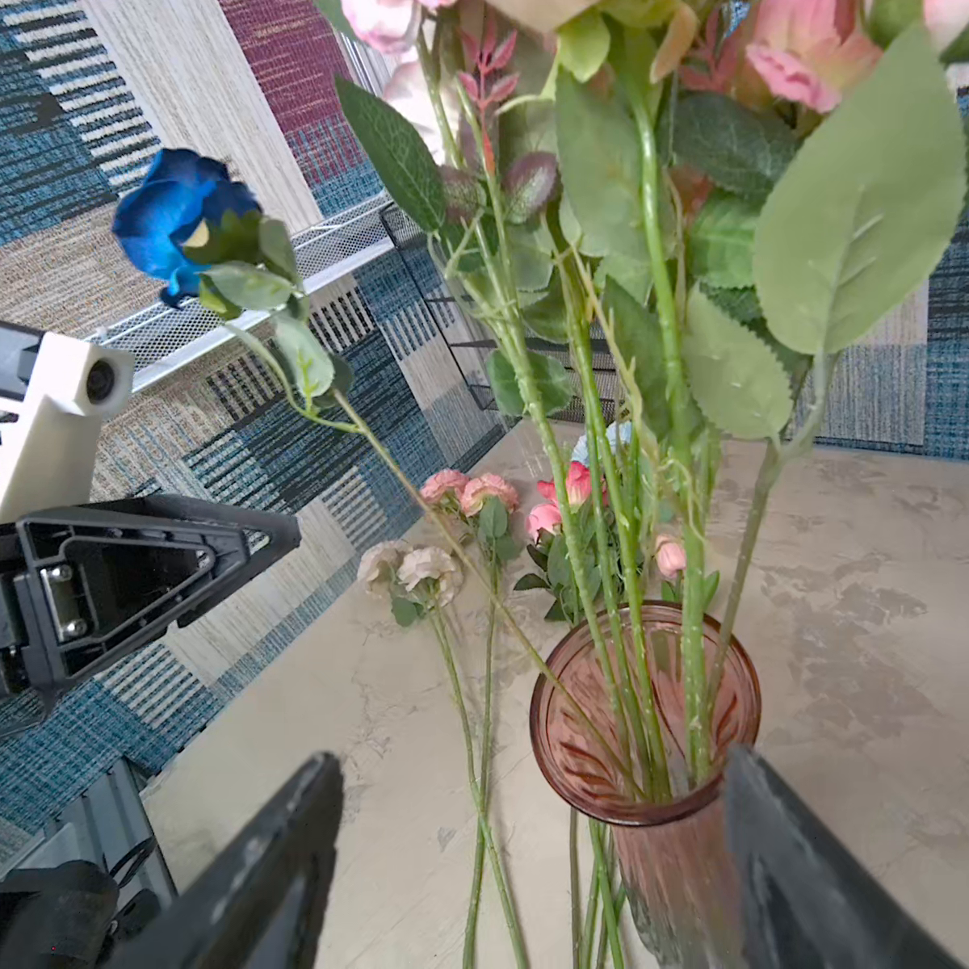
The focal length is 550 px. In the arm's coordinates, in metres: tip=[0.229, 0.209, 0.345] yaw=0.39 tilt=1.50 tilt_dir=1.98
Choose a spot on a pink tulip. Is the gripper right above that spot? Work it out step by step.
Pink tulip: pixel (813, 55)
Spot straight below the gripper: below the picture
Gap right in the picture ≈ 0.109 m
Gap up in the picture ≈ 0.129 m
Picture right, in the arm's axes = (cos(yaw), sin(yaw)) = (cos(0.39), sin(0.39)) = (0.925, 0.380)
Picture up, in the arm's axes = (-sin(yaw), cos(yaw)) = (-0.380, 0.925)
Move = gap right × picture right + gap up × picture up = 0.109 × (0.925, 0.380) + 0.129 × (-0.380, 0.925) = (0.052, 0.161) m
Target = tip + move = (0.229, 0.209) + (0.052, 0.161) = (0.281, 0.370) m
Length of the move = √(0.052² + 0.161²) = 0.169 m
Lined up (within 0.02 m)? 0.169 ≥ 0.02, so no
